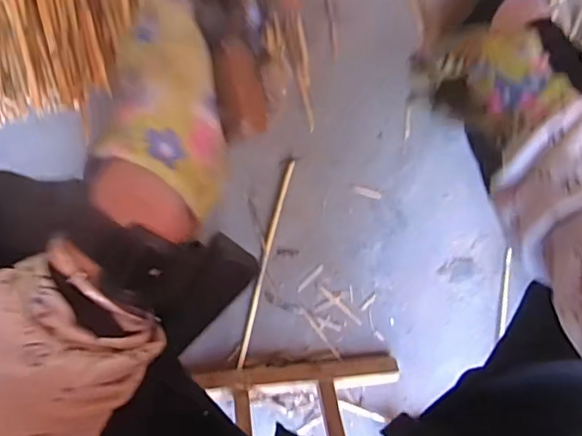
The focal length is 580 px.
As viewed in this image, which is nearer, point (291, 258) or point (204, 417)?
point (204, 417)

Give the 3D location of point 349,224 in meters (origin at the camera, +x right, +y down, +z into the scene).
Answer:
(0.079, 0.010, 0.793)

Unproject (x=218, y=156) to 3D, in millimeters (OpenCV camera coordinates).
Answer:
(-35, -29, 284)

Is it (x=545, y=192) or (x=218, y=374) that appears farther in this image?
(x=218, y=374)

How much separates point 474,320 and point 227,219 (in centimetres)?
36.4

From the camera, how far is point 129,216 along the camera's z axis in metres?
0.267

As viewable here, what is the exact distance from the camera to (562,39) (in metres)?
0.677

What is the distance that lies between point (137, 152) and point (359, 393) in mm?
634

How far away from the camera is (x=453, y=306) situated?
803mm

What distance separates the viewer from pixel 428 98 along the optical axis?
495 mm

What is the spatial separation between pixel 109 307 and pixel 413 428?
13.35 inches

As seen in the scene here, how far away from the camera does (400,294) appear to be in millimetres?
804

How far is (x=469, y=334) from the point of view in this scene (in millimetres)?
800

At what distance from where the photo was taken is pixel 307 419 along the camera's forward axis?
2.573 ft

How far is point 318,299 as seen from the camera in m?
0.788

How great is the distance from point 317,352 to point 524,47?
47.3 centimetres

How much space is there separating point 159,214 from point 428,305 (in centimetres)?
60.1

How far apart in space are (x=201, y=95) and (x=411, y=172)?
22.31 inches

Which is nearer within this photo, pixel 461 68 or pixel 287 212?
pixel 461 68

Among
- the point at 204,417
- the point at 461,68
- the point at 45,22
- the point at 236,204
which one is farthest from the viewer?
the point at 236,204

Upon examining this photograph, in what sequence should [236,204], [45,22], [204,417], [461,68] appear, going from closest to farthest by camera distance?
1. [204,417]
2. [461,68]
3. [45,22]
4. [236,204]

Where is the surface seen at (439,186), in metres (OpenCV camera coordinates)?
(0.201, -0.041, 0.810)

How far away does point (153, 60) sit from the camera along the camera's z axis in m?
0.266
